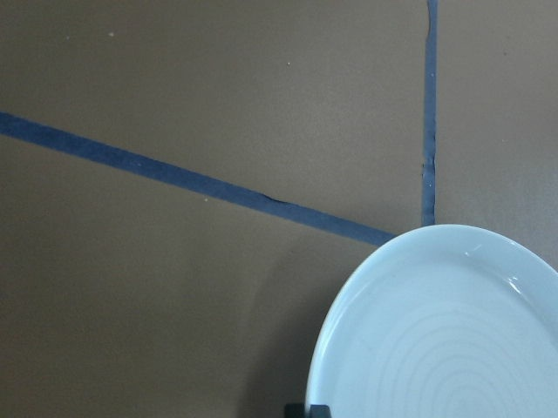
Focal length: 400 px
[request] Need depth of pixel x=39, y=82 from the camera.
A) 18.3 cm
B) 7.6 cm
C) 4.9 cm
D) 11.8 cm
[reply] A) 18.3 cm
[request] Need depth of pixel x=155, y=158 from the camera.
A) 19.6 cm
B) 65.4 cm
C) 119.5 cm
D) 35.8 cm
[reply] A) 19.6 cm
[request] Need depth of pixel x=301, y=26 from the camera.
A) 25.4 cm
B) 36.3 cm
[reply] A) 25.4 cm
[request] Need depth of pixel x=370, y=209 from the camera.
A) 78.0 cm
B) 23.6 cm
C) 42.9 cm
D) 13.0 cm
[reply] B) 23.6 cm
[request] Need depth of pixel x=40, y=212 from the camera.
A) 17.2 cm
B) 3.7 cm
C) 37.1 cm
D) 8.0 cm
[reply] A) 17.2 cm
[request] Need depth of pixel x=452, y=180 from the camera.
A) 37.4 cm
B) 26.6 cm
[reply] B) 26.6 cm
